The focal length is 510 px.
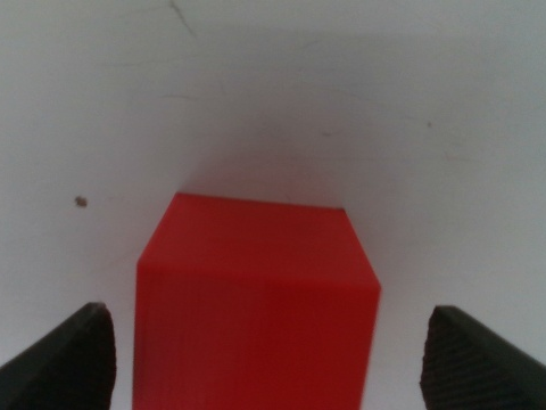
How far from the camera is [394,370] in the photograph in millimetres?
169

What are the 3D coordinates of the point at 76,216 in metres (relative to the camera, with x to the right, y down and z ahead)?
(-0.058, 0.004, 0.150)

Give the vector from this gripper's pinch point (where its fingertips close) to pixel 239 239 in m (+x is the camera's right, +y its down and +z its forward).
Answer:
(-0.007, -0.023, 0.003)

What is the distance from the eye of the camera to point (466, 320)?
0.365 ft

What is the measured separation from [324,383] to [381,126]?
0.070 m

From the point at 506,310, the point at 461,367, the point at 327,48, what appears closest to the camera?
the point at 461,367

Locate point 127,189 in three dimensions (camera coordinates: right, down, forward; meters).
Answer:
(-0.042, -0.004, 0.148)

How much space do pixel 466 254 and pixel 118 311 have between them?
0.108 metres

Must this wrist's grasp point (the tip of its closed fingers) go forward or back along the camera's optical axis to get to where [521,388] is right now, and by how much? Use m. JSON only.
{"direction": "back", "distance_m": 0.035}

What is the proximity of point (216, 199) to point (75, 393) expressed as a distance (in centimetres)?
6.8

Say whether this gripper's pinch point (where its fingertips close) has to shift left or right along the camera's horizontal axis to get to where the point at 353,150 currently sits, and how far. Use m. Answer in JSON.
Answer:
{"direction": "right", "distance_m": 0.023}

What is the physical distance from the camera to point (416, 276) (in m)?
0.159

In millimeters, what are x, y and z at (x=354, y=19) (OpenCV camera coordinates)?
(21, -48, 136)

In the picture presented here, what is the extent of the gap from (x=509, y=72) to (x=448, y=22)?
2.1 cm

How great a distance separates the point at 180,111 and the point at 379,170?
0.192 feet

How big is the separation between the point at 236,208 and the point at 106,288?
0.167 feet

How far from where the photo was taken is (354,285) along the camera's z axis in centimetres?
10.8

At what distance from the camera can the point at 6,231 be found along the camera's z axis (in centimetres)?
15.1

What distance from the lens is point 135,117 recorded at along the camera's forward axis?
0.465ft

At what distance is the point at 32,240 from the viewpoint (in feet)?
0.500

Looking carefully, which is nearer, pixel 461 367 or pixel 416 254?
pixel 461 367

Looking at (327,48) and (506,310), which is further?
(506,310)

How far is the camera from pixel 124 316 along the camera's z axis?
161 millimetres

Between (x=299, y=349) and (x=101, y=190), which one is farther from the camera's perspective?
(x=101, y=190)

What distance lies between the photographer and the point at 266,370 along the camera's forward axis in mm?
111

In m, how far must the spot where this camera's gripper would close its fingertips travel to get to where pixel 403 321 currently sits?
0.061

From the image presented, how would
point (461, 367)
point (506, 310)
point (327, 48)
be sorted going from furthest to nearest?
1. point (506, 310)
2. point (327, 48)
3. point (461, 367)
